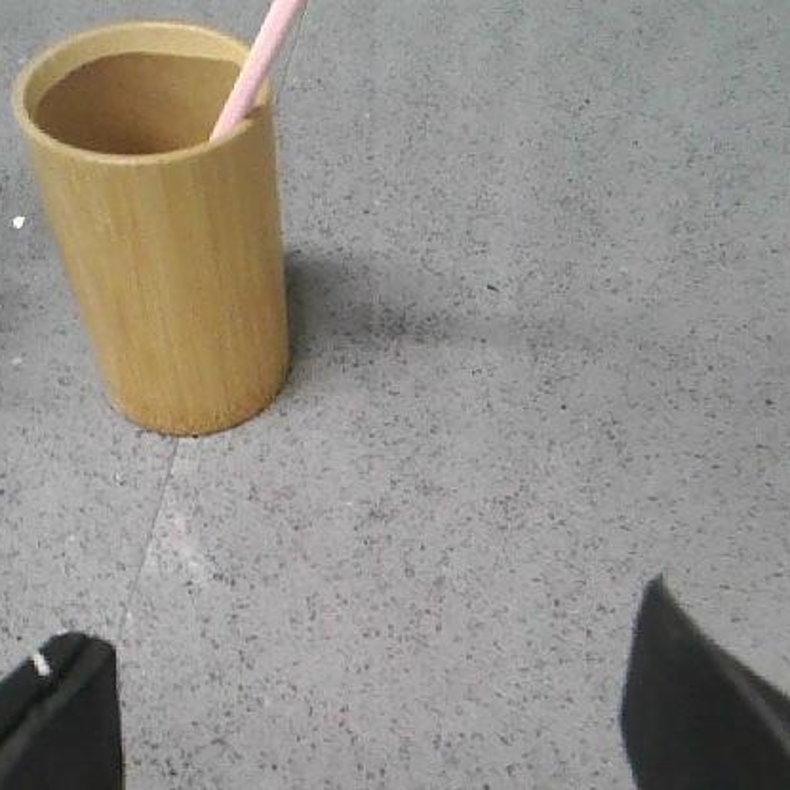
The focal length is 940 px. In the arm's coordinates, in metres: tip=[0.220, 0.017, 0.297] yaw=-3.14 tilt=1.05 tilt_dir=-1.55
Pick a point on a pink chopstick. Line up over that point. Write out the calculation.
Pink chopstick: pixel (254, 67)
Spot straight below the gripper: below the image
Offset right in the image ≈ -0.031 m
Offset up in the image ≈ 0.208 m
Image right, in the arm's axes = (cos(yaw), sin(yaw)) = (cos(-3.14), sin(-3.14)) = (-1.000, -0.002)
Image up, in the arm's axes = (-sin(yaw), cos(yaw)) = (0.002, -1.000)
Move = offset right × image right + offset up × image up = -0.031 × (-1.000, -0.002) + 0.208 × (0.002, -1.000) = (0.031, -0.208) m
Target = tip + move = (0.220, 0.017) + (0.031, -0.208) = (0.251, -0.191) m
Distance to move = √(0.031² + (-0.208)²) = 0.210 m
Lined up before moving (within 0.02 m)? 0.210 ≥ 0.02, so no
